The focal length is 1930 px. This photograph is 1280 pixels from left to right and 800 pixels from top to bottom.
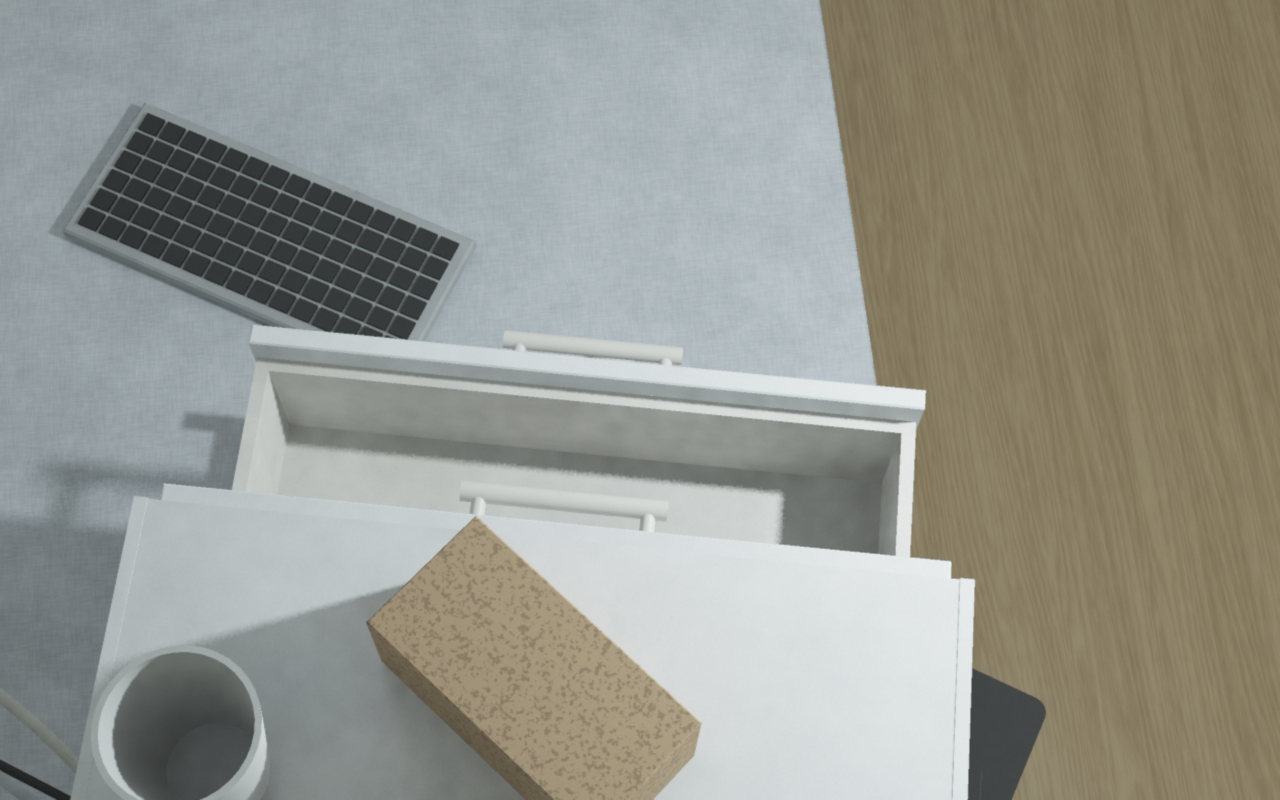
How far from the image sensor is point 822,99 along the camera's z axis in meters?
1.61

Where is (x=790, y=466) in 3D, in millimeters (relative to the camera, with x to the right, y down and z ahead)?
(94, 41, 1205)

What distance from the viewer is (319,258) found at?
1.53 metres

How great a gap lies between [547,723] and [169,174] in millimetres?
844

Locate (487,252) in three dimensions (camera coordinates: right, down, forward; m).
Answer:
(-0.122, -0.118, 1.547)

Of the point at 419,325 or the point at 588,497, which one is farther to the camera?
the point at 419,325

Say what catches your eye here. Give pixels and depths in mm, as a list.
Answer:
- keyboard (266, 234): 1530 mm
- cup (181, 729): 900 mm

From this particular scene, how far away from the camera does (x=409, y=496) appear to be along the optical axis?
1.21 meters

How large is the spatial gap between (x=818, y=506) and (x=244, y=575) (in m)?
0.41

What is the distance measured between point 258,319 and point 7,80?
1.023 feet

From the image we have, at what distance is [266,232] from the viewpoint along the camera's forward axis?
60.41 inches

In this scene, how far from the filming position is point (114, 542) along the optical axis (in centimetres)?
144.8

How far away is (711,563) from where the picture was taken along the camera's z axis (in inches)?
37.34

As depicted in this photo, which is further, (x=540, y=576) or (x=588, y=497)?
(x=588, y=497)

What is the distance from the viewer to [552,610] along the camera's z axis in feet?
2.84

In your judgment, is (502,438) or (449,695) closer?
(449,695)

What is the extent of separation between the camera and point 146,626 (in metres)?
0.93

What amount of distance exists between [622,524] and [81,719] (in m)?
0.47
